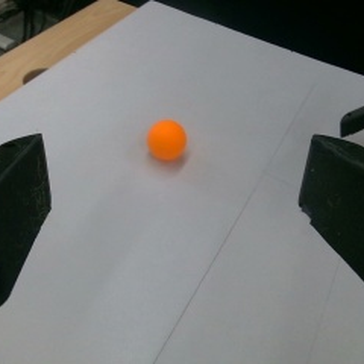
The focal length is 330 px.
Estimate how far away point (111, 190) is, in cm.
31.7
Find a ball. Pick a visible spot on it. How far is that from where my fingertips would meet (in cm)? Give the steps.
Where the fingertips would meet: pixel (168, 168), depth: about 10.8 cm
Ball: pixel (167, 140), depth: about 31.6 cm
Forward = object depth - fingertip depth = 31.6 - 10.8 = 20.8 cm
Right of the fingertips: about 0.8 cm
Down from the fingertips: about -3.6 cm
Distance = sqrt(forward^2 + right^2 + down^2) = sqrt(20.8^2 + 0.8^2 + (-3.6)^2) = 21.1 cm
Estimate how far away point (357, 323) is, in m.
0.254
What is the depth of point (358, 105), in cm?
42.2
